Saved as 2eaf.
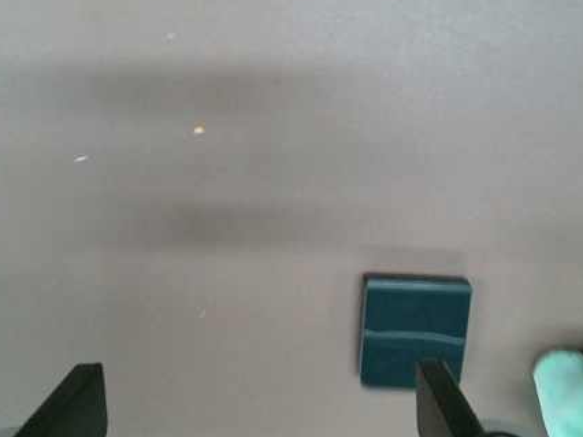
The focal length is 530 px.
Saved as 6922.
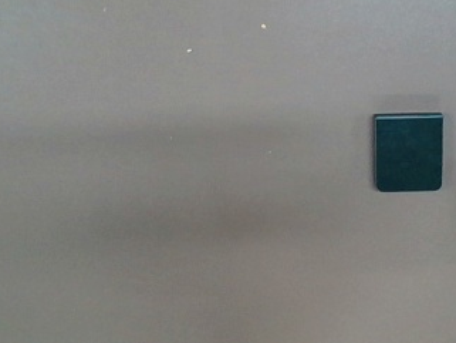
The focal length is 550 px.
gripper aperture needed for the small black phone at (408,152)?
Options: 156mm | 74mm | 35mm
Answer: 74mm
